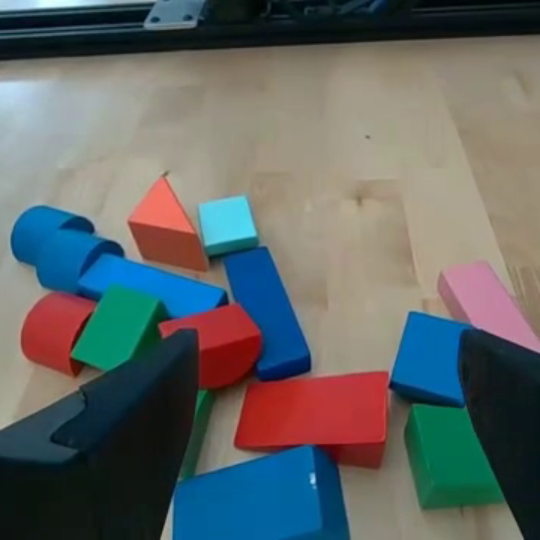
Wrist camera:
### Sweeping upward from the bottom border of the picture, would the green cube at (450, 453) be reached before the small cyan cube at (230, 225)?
yes

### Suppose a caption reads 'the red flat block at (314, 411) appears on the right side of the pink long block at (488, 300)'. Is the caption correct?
no

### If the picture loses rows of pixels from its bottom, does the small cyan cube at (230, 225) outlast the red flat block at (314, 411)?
yes

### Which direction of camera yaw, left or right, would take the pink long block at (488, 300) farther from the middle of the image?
left

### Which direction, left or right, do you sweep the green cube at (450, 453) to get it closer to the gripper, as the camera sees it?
left

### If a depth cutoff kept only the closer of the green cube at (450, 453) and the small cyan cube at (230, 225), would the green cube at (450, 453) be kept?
yes

